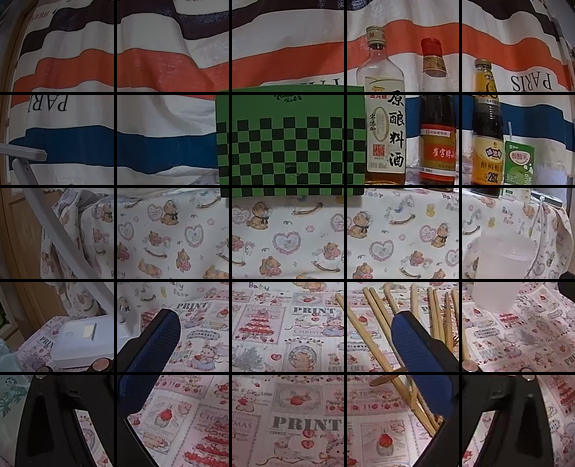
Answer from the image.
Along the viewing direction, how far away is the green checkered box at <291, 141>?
10.4in.
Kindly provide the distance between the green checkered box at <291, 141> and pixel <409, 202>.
6.8in.
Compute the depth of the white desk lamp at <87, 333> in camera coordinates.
8.2in.
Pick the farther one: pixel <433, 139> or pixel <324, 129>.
Pixel <433, 139>.
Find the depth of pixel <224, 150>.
10.7in.
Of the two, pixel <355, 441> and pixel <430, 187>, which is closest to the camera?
Pixel <355, 441>.
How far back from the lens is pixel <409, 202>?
11.9in.
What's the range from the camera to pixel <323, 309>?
12.0in.
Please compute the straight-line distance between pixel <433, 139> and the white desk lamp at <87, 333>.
21.0in.
